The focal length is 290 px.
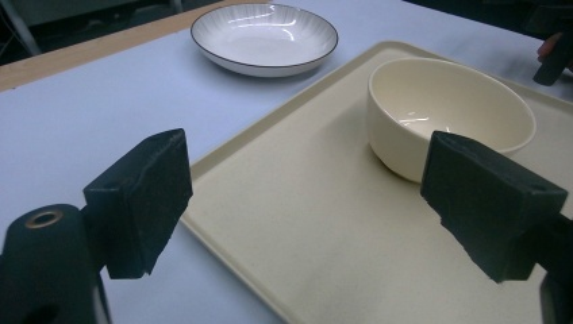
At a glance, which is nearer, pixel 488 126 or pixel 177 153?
pixel 177 153

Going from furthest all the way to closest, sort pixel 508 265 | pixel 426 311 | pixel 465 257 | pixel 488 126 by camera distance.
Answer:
pixel 488 126
pixel 465 257
pixel 426 311
pixel 508 265

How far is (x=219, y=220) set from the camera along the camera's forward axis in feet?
0.691

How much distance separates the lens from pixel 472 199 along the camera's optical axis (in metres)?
0.079

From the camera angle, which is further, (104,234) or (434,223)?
(434,223)

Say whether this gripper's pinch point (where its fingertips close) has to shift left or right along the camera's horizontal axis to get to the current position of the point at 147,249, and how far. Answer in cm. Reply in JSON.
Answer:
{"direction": "left", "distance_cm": 3.9}

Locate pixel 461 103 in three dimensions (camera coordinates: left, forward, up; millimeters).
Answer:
(-159, 265, 54)

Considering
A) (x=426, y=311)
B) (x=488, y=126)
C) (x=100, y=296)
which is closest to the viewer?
(x=100, y=296)

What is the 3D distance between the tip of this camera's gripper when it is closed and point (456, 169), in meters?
0.050

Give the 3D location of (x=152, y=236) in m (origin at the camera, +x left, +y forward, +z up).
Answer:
(0.034, 0.073, -0.019)

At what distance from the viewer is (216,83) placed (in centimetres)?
33.5

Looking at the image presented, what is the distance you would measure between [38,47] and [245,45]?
1511mm

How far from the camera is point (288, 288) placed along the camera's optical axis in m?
0.181

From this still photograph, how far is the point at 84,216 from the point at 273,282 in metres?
0.139

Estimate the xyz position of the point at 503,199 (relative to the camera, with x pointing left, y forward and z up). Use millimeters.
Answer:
(-52, 70, -9)

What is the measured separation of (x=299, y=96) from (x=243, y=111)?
0.193ft

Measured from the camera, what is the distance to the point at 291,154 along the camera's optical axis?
0.261 m

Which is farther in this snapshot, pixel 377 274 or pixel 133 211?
pixel 377 274

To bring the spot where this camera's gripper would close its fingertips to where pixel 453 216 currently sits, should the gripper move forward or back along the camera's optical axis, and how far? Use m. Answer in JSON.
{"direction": "back", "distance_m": 0.022}

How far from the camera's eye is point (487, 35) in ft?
1.556

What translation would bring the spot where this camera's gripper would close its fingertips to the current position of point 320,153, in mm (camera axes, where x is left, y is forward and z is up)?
(-26, 156, 3)

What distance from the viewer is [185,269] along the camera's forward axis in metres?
0.187

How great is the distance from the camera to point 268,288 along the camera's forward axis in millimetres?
180

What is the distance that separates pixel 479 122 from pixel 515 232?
0.744 feet

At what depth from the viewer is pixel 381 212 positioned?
225mm

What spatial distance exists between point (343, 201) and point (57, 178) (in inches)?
8.87

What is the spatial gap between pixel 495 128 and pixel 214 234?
23.9 centimetres
